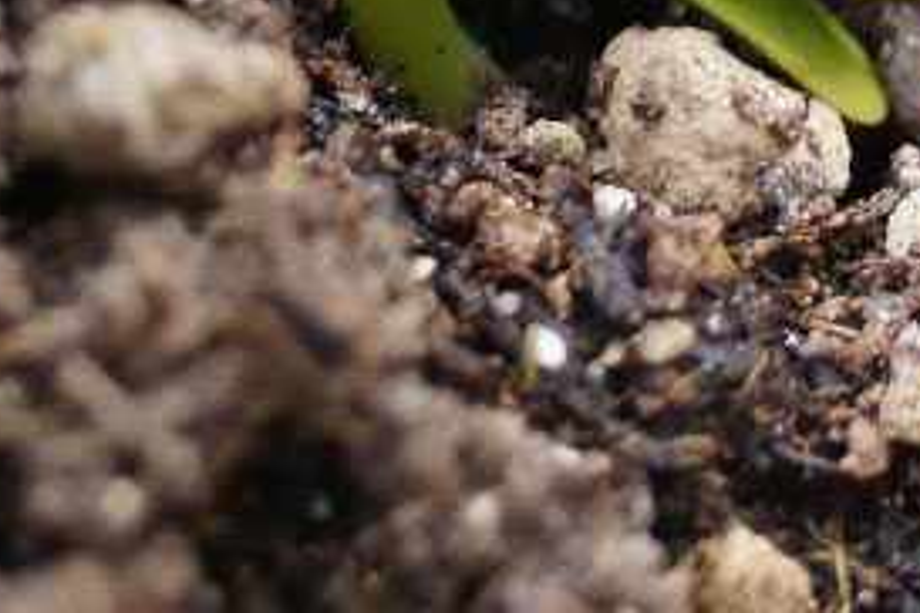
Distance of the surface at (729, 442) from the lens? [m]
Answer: 0.099 metres.
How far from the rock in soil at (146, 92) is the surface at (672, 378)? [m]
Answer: 0.026 metres.
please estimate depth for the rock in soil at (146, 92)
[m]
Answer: 0.085 metres.
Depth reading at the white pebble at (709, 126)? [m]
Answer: 0.107 metres.
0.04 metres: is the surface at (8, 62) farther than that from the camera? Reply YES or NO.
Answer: YES.
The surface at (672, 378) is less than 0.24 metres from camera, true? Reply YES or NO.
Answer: YES.
